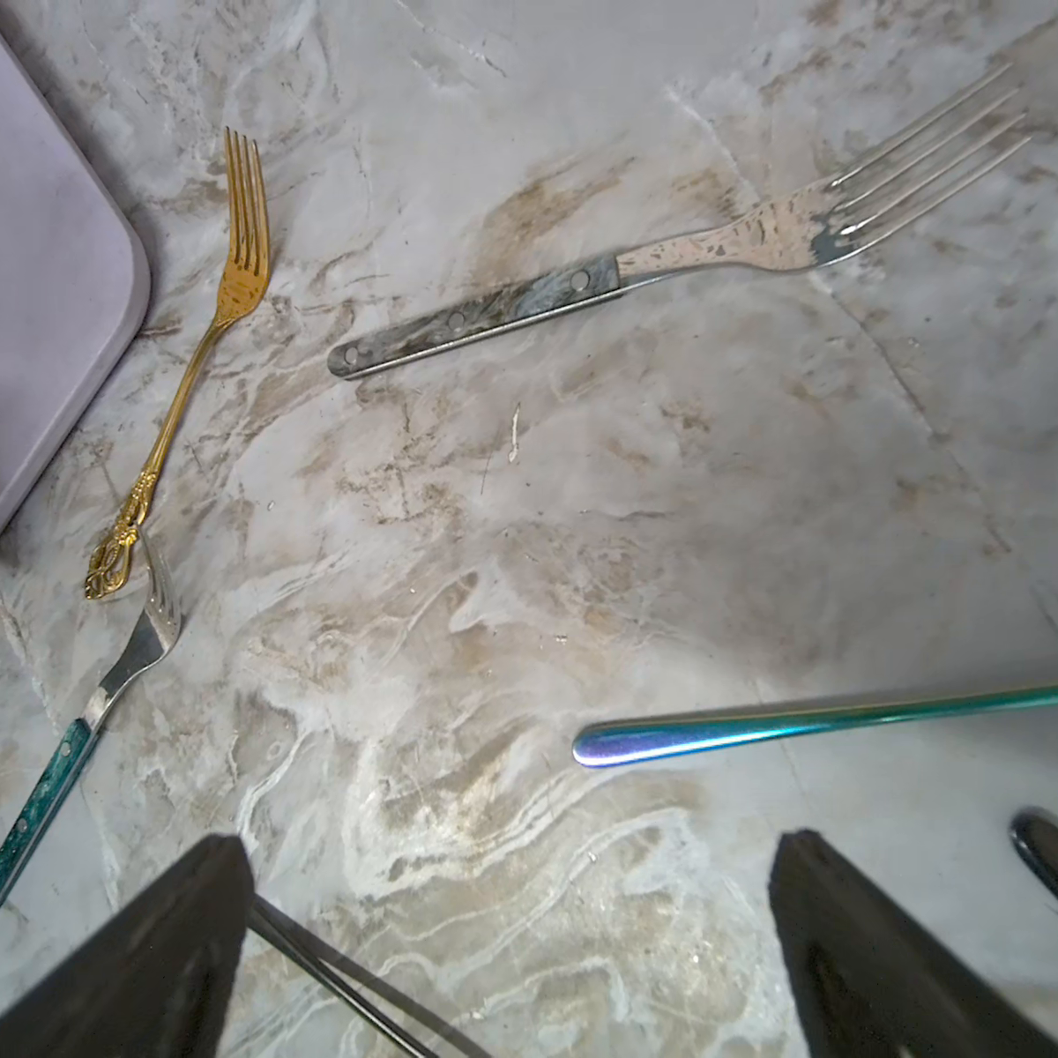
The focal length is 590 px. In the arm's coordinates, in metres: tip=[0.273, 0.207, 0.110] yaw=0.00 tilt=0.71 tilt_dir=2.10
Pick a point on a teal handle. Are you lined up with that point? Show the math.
Teal handle: at (59, 777)
Where the gripper would land if lowered vertically: (639, 748)
Gap right in the picture ≈ -0.262 m
Gap up in the picture ≈ -0.034 m
Picture right, in the arm's axes = (cos(yaw), sin(yaw)) = (cos(0.00), sin(0.00)) = (1.000, 0.000)
Picture up, in the arm's axes = (-sin(yaw), cos(yaw)) = (0.000, 1.000)
Move = gap right × picture right + gap up × picture up = -0.262 × (1.000, 0.000) + (-0.034) × (0.000, 1.000) = (-0.262, -0.034) m
Target = tip + move = (0.273, 0.207) + (-0.262, -0.034) = (0.011, 0.173) m
Distance to move = √((-0.262)² + (-0.034)²) = 0.264 m
Lined up (within 0.02 m)? 0.264 ≥ 0.02, so no
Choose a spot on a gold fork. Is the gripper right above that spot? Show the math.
Gold fork: at (247, 200)
Where the gripper would land if lowered vertically: (639, 748)
Gap right in the picture ≈ -0.165 m
Gap up in the picture ≈ 0.203 m
Picture right, in the arm's axes = (cos(yaw), sin(yaw)) = (cos(0.00), sin(0.00)) = (1.000, 0.000)
Picture up, in the arm's axes = (-sin(yaw), cos(yaw)) = (0.000, 1.000)
Move = gap right × picture right + gap up × picture up = -0.165 × (1.000, 0.000) + 0.203 × (0.000, 1.000) = (-0.165, 0.203) m
Target = tip + move = (0.273, 0.207) + (-0.165, 0.203) = (0.108, 0.410) m
Distance to move = √((-0.165)² + 0.203²) = 0.262 m
Lined up (within 0.02 m)? 0.262 ≥ 0.02, so no
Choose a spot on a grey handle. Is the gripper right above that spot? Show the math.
Grey handle: at (582, 284)
Where the gripper would land if lowered vertically: (639, 748)
Gap right in the picture ≈ -0.015 m
Gap up in the picture ≈ 0.139 m
Picture right, in the arm's axes = (cos(yaw), sin(yaw)) = (cos(0.00), sin(0.00)) = (1.000, 0.000)
Picture up, in the arm's axes = (-sin(yaw), cos(yaw)) = (0.000, 1.000)
Move = gap right × picture right + gap up × picture up = -0.015 × (1.000, 0.000) + 0.139 × (0.000, 1.000) = (-0.015, 0.139) m
Target = tip + move = (0.273, 0.207) + (-0.015, 0.139) = (0.258, 0.346) m
Distance to move = √((-0.015)² + 0.139²) = 0.140 m
Lined up (within 0.02 m)? 0.140 ≥ 0.02, so no
